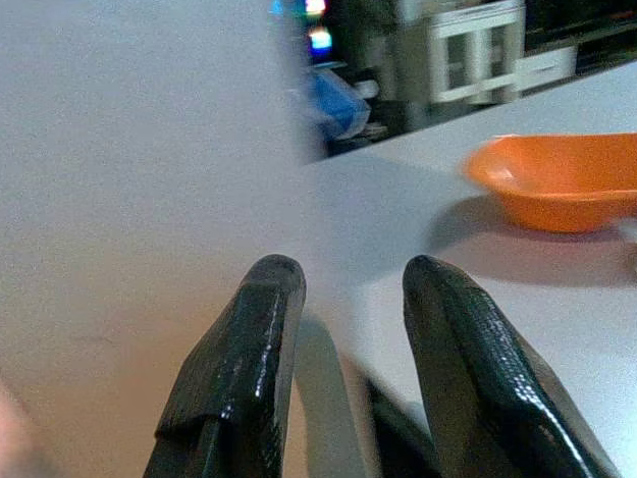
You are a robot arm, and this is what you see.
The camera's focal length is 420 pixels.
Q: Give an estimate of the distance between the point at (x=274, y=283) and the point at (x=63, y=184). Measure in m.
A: 0.059 m
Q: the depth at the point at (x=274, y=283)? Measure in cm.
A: 8.1 cm
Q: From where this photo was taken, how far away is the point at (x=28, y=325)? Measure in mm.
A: 105 mm
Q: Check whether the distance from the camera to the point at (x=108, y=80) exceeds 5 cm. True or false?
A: true
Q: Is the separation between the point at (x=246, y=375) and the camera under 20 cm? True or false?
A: true
